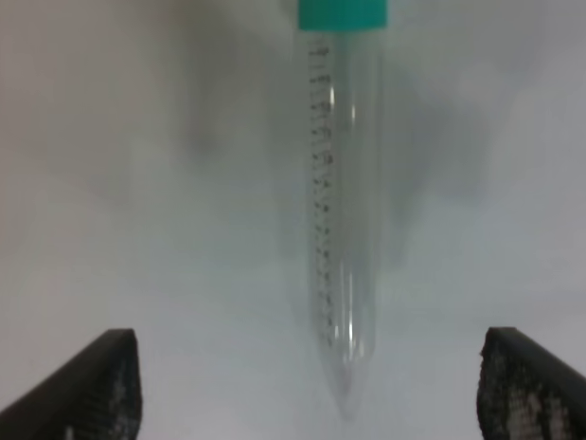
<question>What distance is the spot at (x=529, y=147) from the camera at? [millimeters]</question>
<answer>159 mm</answer>
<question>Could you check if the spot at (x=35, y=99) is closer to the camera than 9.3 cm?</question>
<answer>no</answer>
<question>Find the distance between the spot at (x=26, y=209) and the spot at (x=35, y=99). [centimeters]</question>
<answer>3.2 cm</answer>
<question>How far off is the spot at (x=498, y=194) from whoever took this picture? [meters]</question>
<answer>0.163 m</answer>
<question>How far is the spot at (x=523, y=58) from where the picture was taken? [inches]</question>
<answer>6.0 in</answer>
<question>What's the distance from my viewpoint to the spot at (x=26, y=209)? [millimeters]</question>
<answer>167 mm</answer>
